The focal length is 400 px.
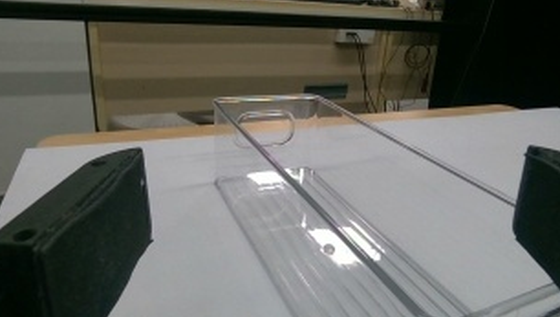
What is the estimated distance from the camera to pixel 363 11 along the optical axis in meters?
1.617

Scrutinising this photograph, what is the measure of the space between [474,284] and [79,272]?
234 mm

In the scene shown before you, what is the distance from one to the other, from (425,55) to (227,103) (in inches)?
69.94

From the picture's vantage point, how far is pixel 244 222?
286 millimetres

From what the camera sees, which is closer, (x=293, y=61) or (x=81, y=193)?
(x=81, y=193)

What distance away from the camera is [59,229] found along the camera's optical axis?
6.2 centimetres

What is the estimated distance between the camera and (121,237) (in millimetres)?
80

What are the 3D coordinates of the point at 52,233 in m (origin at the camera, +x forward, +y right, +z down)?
(0.060, -0.034, 0.011)

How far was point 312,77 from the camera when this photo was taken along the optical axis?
1.682 m

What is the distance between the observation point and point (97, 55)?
1.330 metres

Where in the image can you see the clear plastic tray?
[330, 222]

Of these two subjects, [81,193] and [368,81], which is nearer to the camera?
[81,193]

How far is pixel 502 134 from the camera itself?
533mm

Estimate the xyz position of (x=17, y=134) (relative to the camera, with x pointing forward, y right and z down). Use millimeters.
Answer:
(1300, -854, -78)

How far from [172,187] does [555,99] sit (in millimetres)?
1592

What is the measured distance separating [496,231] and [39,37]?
4.581ft

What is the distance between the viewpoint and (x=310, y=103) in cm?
34.4

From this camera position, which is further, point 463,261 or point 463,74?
point 463,74
